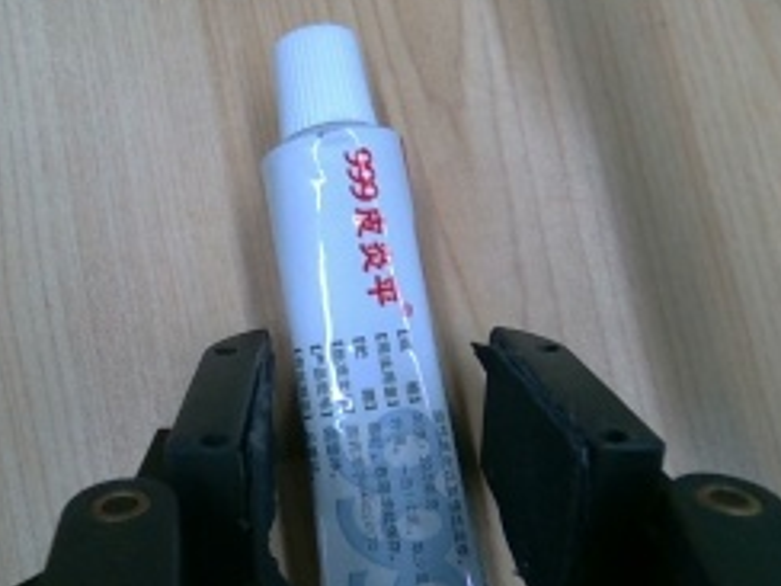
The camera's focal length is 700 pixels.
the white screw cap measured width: 1.3 centimeters
